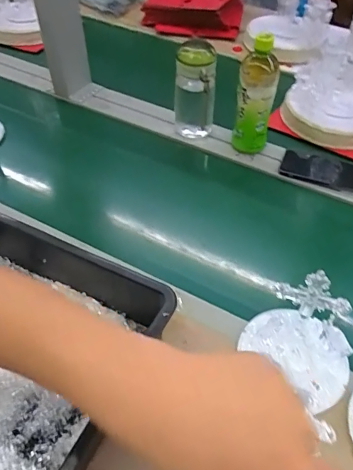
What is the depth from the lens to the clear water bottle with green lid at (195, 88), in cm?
77.5
